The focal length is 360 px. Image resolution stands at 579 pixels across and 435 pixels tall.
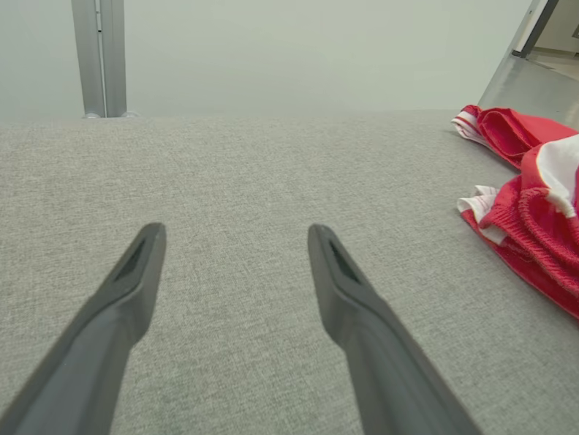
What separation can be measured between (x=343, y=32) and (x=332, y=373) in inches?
28.09

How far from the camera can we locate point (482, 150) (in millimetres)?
427

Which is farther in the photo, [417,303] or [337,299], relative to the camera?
[417,303]

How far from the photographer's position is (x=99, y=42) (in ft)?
1.702

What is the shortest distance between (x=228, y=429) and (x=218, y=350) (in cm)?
3.2

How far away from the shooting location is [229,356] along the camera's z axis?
6.00 inches

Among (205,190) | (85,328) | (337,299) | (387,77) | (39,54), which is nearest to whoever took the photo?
(85,328)

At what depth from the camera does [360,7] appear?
70.6cm

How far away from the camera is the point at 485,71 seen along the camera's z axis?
3.282ft

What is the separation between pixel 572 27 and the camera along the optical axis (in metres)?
3.775

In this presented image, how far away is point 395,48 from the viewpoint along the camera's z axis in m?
0.810

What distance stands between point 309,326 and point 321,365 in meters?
0.020

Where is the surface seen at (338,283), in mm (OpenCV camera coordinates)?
(11, 15, 86)

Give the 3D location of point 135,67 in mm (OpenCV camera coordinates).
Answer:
(-258, -256, 567)

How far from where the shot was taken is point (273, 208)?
0.242 m

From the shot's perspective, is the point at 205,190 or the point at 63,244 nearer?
the point at 63,244

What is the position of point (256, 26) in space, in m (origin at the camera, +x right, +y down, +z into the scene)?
(-0.058, -0.338, 0.627)

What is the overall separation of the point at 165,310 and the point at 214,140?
0.188 metres

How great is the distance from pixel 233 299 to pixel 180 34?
0.550 meters

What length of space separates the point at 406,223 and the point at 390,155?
4.38 inches

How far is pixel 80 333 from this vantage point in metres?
0.060

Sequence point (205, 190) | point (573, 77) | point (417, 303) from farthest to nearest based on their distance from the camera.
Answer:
point (573, 77) → point (205, 190) → point (417, 303)

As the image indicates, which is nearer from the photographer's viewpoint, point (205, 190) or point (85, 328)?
point (85, 328)
